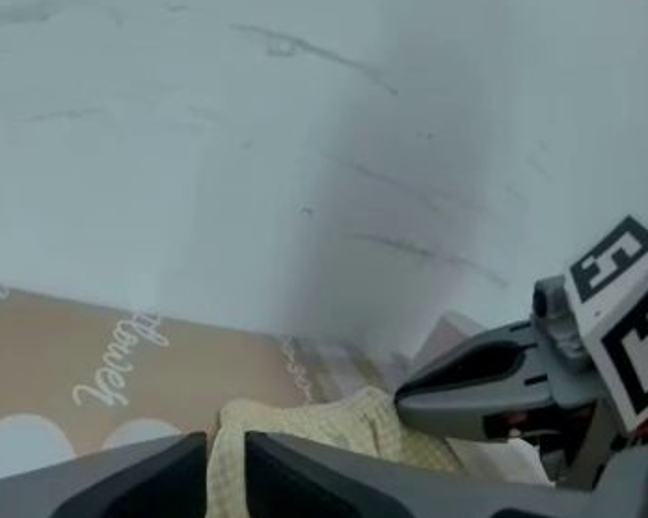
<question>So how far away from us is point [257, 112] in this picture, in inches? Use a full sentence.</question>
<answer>Looking through the camera, point [257, 112] is about 9.2 in away.</answer>
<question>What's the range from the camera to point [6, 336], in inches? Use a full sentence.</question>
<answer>From where the picture was taken, point [6, 336] is about 4.8 in away.</answer>
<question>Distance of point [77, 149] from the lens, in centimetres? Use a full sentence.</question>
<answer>Point [77, 149] appears at a camera distance of 17.6 cm.</answer>
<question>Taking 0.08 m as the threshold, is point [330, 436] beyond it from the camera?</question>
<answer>Yes.</answer>
